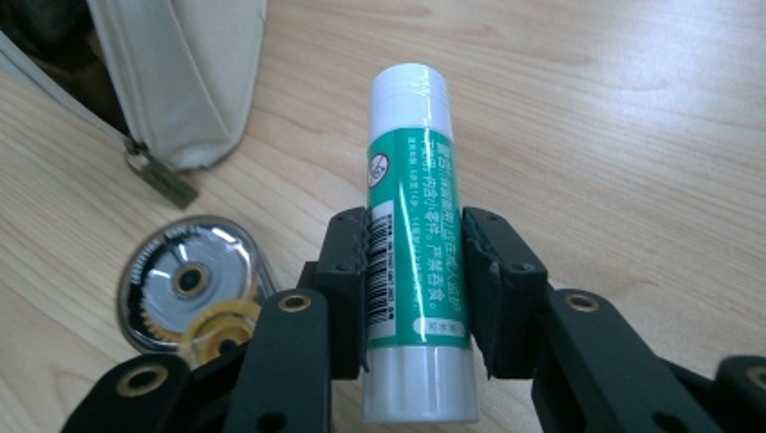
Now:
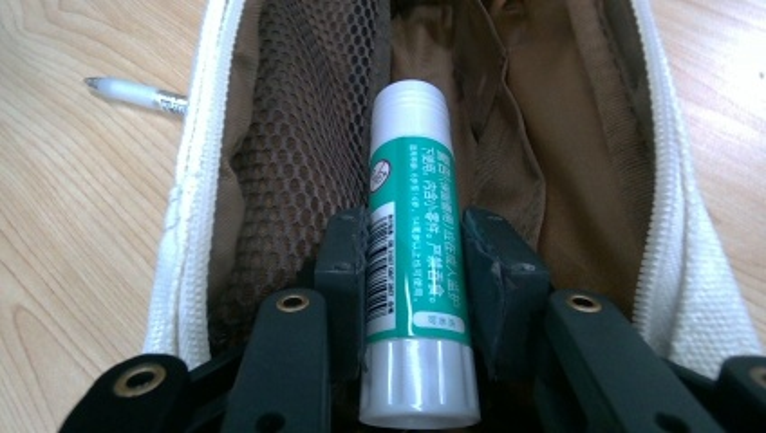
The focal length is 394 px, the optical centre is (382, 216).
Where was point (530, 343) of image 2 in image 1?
on the gripper
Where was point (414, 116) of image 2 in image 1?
moved
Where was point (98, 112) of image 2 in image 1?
out of view
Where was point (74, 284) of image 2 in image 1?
out of view
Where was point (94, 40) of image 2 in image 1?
out of view
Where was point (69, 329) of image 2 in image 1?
out of view
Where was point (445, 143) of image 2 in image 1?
moved
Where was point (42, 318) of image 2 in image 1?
out of view
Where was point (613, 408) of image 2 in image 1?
on the gripper
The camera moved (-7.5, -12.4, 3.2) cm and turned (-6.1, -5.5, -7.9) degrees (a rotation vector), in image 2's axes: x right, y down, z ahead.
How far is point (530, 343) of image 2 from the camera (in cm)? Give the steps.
Same point in image 1: it moves with the camera, so can't triangulate
Depth ≈ 7.6 cm
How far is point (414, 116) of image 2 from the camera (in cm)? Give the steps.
Same point in image 1: it moved, so can't triangulate
Depth ≈ 11.8 cm
